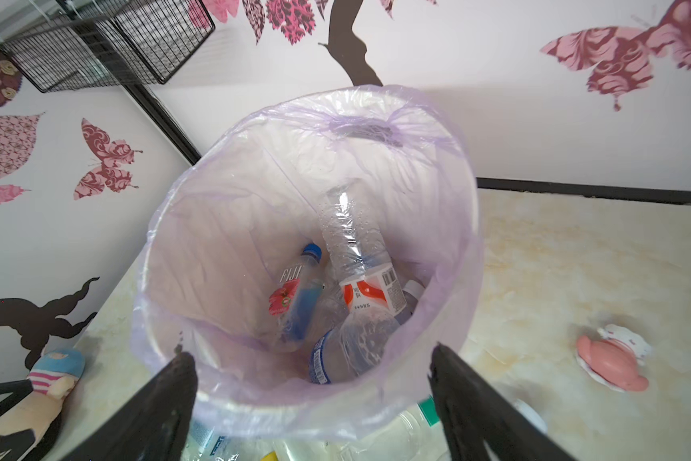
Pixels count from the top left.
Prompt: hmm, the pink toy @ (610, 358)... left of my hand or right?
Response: right

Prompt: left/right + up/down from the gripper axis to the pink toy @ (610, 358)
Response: right: 12.9 in, down: 7.1 in

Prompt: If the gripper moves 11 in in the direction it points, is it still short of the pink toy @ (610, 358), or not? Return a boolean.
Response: false

